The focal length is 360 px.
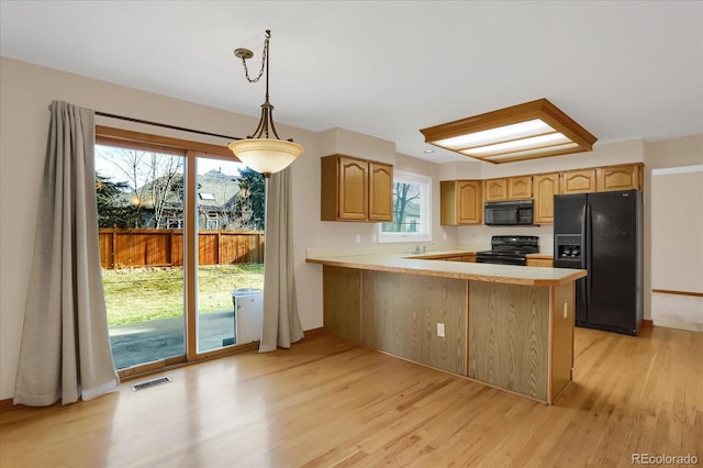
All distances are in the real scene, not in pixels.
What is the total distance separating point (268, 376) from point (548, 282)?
7.80 feet

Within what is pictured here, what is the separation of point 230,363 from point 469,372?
2.24 meters

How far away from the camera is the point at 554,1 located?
1908 millimetres

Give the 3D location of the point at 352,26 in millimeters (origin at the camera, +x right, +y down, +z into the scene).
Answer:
(3, -1253, 2164)

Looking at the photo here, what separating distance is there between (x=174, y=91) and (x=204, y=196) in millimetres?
989

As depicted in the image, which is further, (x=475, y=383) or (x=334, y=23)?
(x=475, y=383)

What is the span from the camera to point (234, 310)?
3.88 m

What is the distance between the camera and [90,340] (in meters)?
2.74

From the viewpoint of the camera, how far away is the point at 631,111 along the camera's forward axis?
358 cm

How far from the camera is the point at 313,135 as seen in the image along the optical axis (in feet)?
14.5

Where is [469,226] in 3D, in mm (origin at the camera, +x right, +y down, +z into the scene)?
(2177, -132, 6590)

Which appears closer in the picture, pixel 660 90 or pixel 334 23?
pixel 334 23

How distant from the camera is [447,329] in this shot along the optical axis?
3252 millimetres

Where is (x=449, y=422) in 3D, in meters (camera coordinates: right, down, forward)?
(0.66, 1.26, 2.38)

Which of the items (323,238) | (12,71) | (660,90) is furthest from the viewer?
(323,238)

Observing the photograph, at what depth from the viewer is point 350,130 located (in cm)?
435

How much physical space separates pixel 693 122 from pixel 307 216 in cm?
442

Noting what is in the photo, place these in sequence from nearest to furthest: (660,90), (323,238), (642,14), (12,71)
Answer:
1. (642,14)
2. (12,71)
3. (660,90)
4. (323,238)

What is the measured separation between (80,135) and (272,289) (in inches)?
83.9

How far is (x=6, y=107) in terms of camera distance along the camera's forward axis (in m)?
2.55

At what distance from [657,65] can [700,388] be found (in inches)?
100

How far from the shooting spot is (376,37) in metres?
2.28

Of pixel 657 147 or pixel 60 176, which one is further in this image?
pixel 657 147
